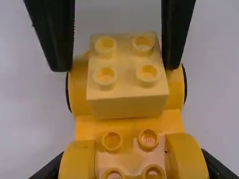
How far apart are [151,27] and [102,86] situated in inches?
3.81

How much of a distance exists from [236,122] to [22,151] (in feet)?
0.413

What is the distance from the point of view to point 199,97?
0.394 ft

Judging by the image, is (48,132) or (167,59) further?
(48,132)

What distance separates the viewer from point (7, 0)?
0.171 metres

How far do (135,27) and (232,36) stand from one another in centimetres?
7.7

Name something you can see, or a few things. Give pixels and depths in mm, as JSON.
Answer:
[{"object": "chassis", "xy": [84, 127], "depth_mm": 93}, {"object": "four-stud brick", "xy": [126, 101], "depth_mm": 76}]

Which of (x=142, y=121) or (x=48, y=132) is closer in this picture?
(x=142, y=121)

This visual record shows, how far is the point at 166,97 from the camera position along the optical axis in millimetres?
75

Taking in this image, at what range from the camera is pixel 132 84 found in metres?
0.076

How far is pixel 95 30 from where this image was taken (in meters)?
0.151

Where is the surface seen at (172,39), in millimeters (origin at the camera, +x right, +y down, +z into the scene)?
(21, -20, 74)

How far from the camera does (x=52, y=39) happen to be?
0.075 meters

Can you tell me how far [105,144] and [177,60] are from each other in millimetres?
48

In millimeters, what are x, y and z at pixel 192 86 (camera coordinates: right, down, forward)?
(49, -2, 124)

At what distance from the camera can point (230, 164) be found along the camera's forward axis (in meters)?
0.100

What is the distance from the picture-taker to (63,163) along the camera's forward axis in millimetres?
73

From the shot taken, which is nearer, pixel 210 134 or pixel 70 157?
pixel 70 157
